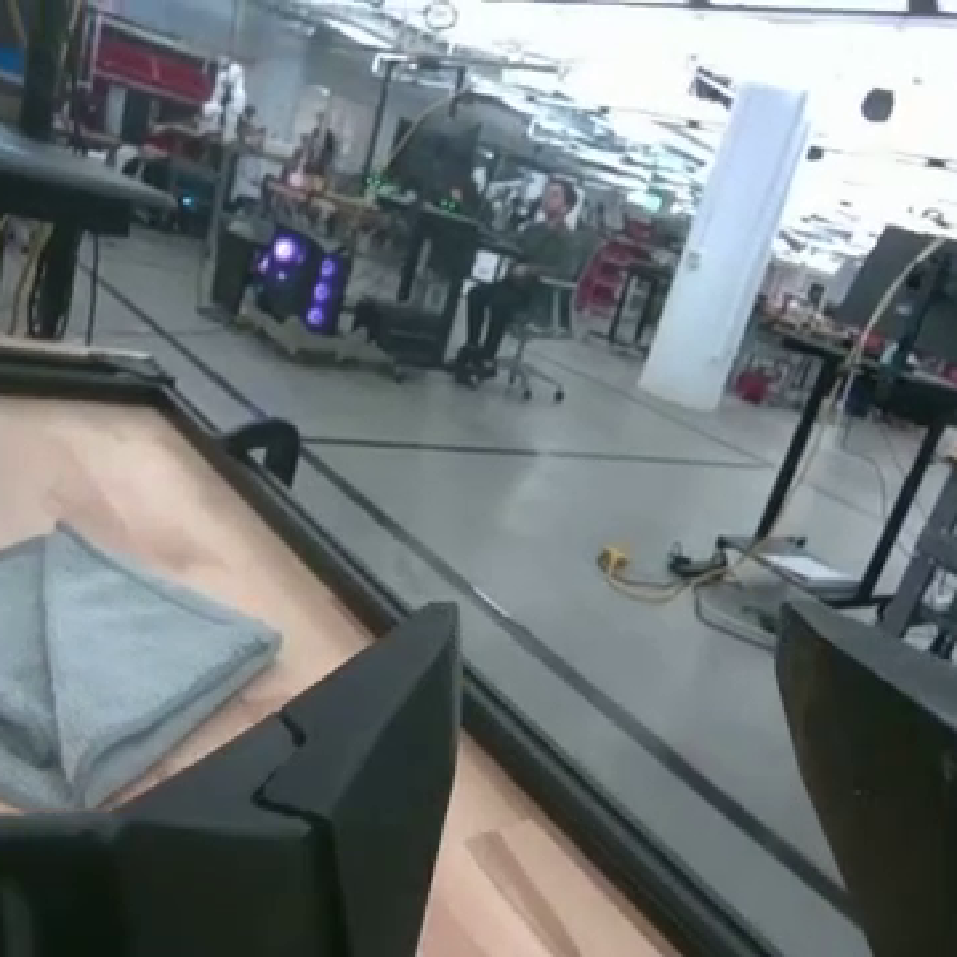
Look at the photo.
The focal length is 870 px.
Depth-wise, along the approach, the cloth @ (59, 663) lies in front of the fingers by 21.5 cm.
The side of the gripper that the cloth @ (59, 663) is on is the left.
